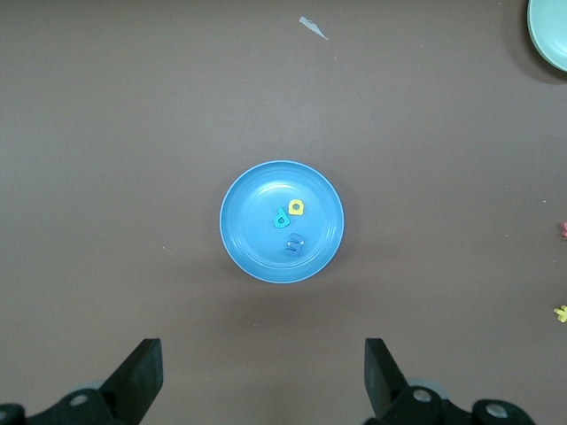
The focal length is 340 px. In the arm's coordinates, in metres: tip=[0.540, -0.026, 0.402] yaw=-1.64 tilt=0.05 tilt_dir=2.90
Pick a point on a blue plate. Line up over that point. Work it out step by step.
Blue plate: at (282, 217)
Where the gripper would land: (282, 220)
Gap right in the picture ≈ 0.001 m
Gap up in the picture ≈ 0.005 m
Picture right, in the arm's axes = (cos(yaw), sin(yaw)) = (cos(-1.64), sin(-1.64)) = (-0.069, -0.998)
Picture up, in the arm's axes = (-sin(yaw), cos(yaw)) = (0.998, -0.069)
Move = gap right × picture right + gap up × picture up = 0.001 × (-0.069, -0.998) + 0.005 × (0.998, -0.069) = (0.005, -0.001) m
New position = tip + move = (0.540, -0.026) + (0.005, -0.001) = (0.545, -0.027) m
Length of the move = √(0.005² + (-0.001)²) = 0.005 m
Lined up already (within 0.02 m)? 0.005 < 0.02, so yes
